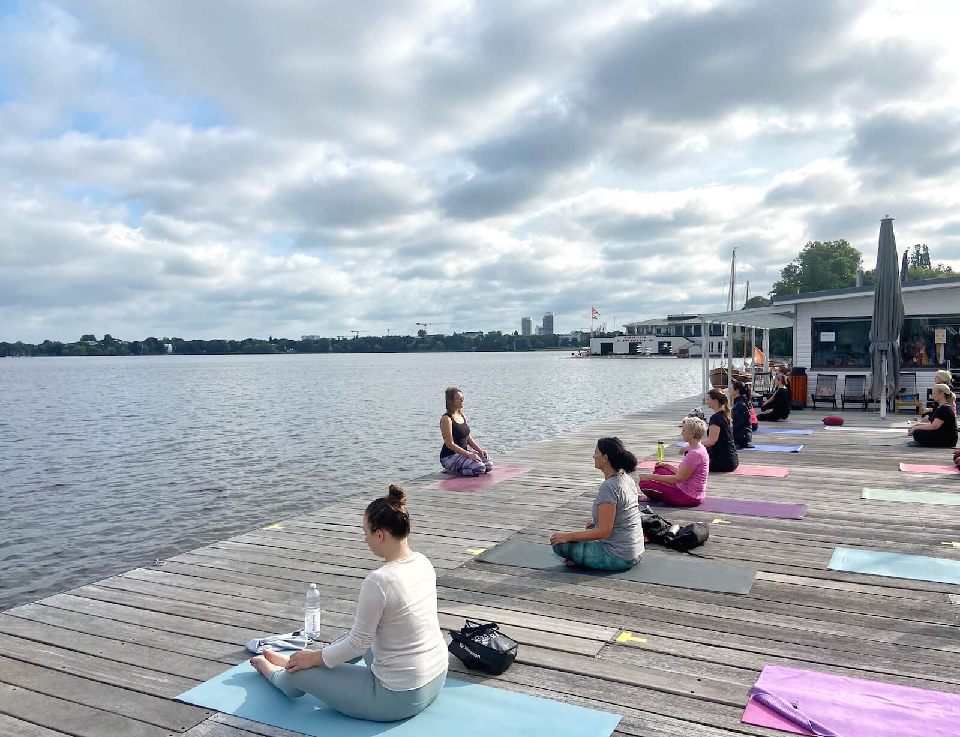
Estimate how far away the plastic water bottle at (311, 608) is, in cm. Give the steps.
Edge pixels: (313, 583), (312, 639)
True size across the view: about 35.1 cm
Size in pixels = sqrt((313 - 312)^2 + (639 - 583)^2) = 56 px
Focal length: about 690 px
Distance = focal length * true size / size in pixels = 690 * 35.1 / 56 = 432.5 cm
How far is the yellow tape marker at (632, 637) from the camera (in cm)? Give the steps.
Edge pixels: (617, 635), (647, 640)
True size across the view: about 18.5 cm
Size in pixels = sqrt((647 - 617)^2 + (640 - 635)^2) = 30 px
Distance = focal length * true size / size in pixels = 690 * 18.5 / 30 = 425.5 cm
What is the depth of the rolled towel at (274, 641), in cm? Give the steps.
Edge pixels: (245, 650), (311, 639)
True size across the view: about 40.0 cm
Size in pixels = sqrt((311 - 245)^2 + (650 - 639)^2) = 67 px
Distance = focal length * true size / size in pixels = 690 * 40.0 / 67 = 411.9 cm
